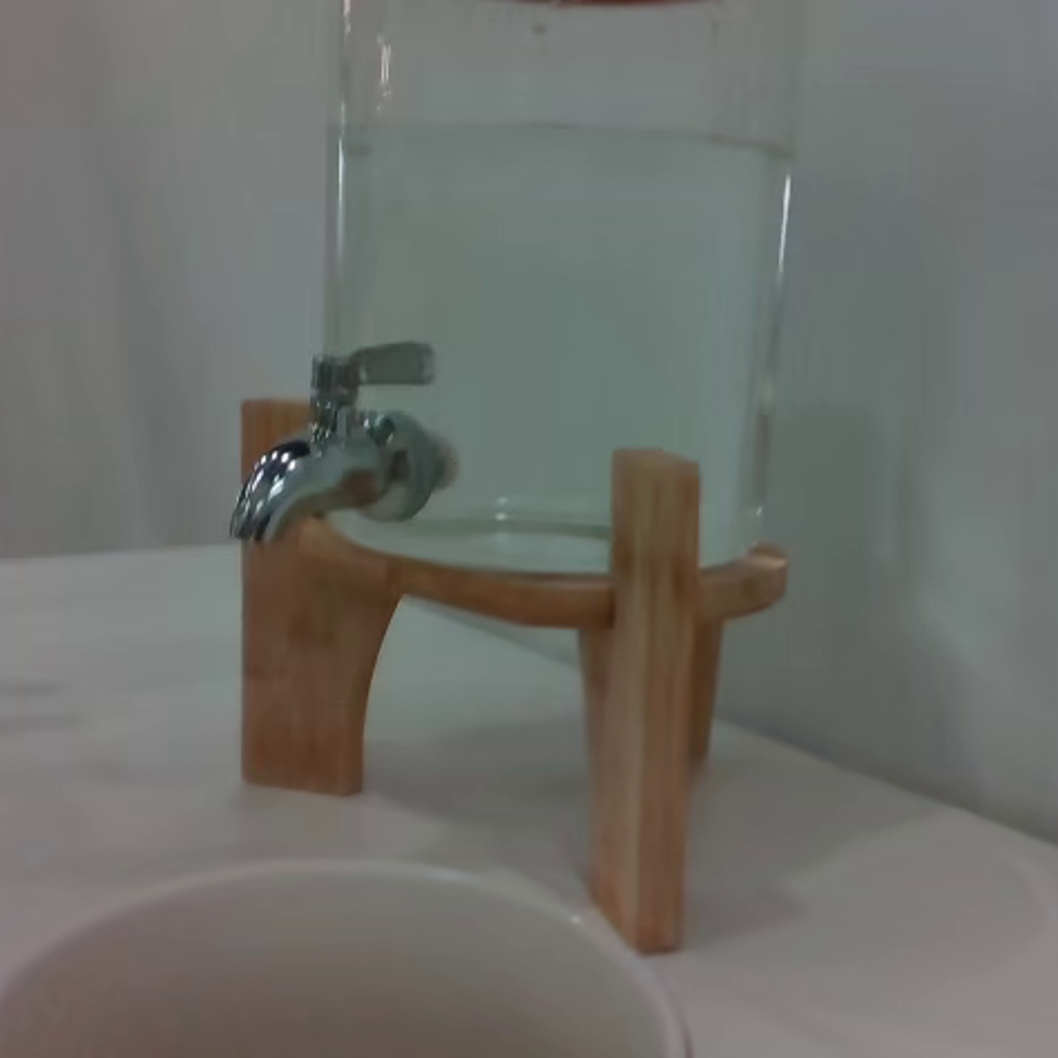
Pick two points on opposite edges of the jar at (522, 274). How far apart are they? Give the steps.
Physical size ≈ 14.3 cm
Endpoints: (329, 269), (782, 282)
Size in the image = √((782 − 329)² + (282 − 269)²) = 453 px
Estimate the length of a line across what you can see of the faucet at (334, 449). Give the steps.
Physical size ≈ 4.4 cm
Endpoints: (319, 358), (344, 507)
Size in the image = √((344 − 319)² + (507 − 358)²) = 151 px
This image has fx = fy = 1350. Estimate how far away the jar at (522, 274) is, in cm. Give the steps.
Depth = focal length × physical size ÷ size in the image = 1350 × 14.3 ÷ 453 = 42.6 cm
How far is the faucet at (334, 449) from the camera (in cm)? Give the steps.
Depth = focal length × physical size ÷ size in the image = 1350 × 4.4 ÷ 151 = 39.3 cm
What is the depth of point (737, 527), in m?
0.43
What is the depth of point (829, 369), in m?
0.56
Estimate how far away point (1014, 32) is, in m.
0.49
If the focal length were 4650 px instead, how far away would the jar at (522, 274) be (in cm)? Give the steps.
Depth = focal length × physical size ÷ size in the image = 4650 × 14.3 ÷ 453 = 146.8 cm
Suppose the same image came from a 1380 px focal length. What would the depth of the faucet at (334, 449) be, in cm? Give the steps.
Depth = focal length × physical size ÷ size in the image = 1380 × 4.4 ÷ 151 = 40.2 cm
